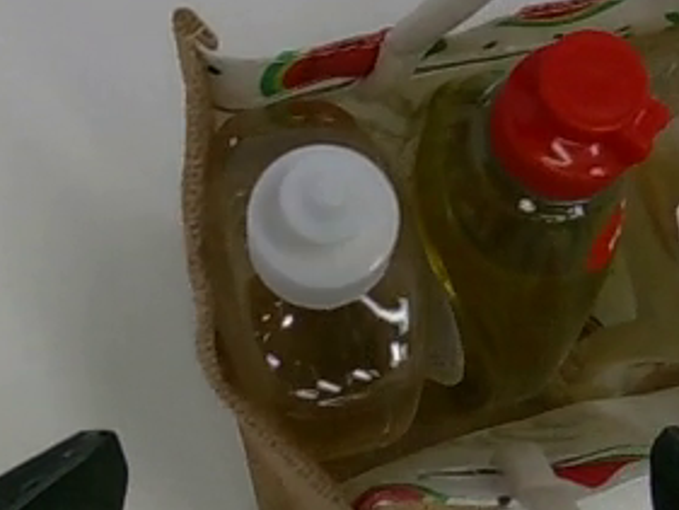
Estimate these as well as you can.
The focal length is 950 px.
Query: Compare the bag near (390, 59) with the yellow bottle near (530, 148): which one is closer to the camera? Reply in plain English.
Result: Depth-wise, of the bag near (390, 59) and the yellow bottle near (530, 148), the nearer is the yellow bottle.
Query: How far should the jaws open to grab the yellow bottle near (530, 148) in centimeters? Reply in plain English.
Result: The width of the yellow bottle near (530, 148) is 4.7 cm.
